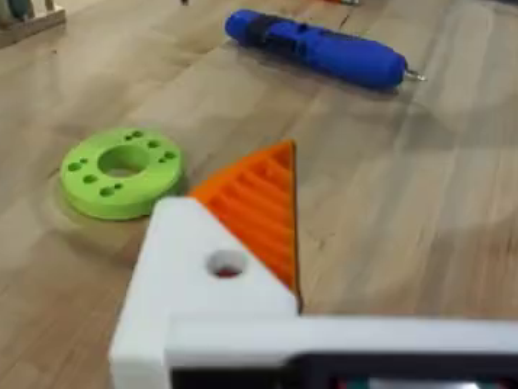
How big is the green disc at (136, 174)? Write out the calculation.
Physical span: about 8.6 cm
Edge pixels: (60, 174), (182, 174)
Span in the image = 182 - 60 = 122 px
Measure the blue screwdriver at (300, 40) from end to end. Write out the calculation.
Physical span: about 22.1 cm
Edge pixels: (230, 17), (420, 81)
Span in the image = sqrt((420 - 230)^2 + (81 - 17)^2) = 200 px
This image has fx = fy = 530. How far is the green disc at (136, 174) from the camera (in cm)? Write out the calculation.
Distance from the camera = focal length * physical span / span in the image = 530 * 8.6 / 122 = 37.4 cm
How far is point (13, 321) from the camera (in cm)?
30.5
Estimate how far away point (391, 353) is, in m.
0.098
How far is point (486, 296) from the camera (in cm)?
35.2
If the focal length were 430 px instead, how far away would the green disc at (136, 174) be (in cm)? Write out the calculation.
Distance from the camera = focal length * physical span / span in the image = 430 * 8.6 / 122 = 30.3 cm
